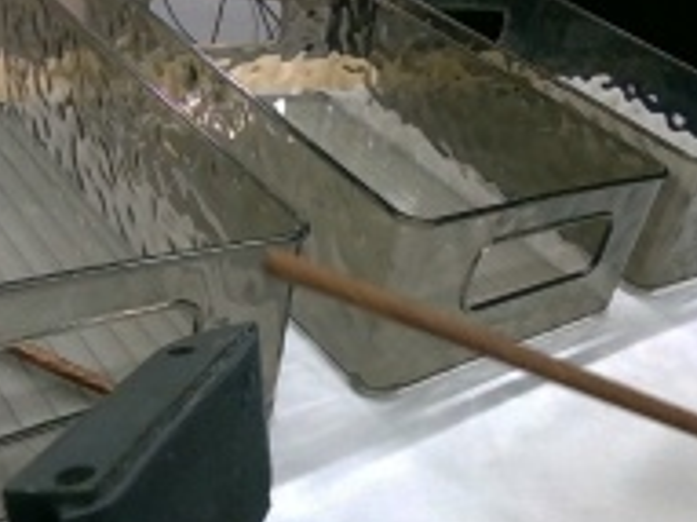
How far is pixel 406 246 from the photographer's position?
0.255 m

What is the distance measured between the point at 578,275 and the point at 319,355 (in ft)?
0.380

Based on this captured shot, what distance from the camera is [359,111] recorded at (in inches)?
20.35

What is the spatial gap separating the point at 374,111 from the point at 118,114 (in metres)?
0.218

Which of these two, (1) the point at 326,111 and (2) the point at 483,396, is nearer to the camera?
(2) the point at 483,396

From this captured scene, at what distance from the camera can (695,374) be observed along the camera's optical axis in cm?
33.8

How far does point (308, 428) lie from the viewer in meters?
0.274

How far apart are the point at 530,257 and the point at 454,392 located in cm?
12.1

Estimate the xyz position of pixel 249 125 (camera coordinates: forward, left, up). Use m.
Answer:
(0.314, 0.035, 0.050)

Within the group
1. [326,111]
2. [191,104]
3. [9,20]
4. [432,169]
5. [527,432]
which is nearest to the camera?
[527,432]

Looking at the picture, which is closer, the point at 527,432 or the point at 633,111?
the point at 527,432

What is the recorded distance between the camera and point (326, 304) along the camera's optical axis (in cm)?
29.8

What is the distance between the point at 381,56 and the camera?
502mm

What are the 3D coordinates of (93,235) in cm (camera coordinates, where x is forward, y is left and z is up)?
(34.8, 10.1, 1.0)

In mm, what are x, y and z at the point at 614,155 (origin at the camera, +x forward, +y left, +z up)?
(353, -123, 49)

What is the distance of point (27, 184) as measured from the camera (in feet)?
1.222

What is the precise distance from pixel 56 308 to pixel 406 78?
326 millimetres

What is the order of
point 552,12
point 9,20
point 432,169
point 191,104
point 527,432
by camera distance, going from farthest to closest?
point 552,12
point 432,169
point 9,20
point 191,104
point 527,432

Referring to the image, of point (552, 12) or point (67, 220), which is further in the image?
point (552, 12)

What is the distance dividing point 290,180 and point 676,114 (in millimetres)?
320

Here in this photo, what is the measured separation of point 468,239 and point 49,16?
20.7 centimetres

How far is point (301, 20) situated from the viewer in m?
0.501

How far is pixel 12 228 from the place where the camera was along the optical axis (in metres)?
0.344
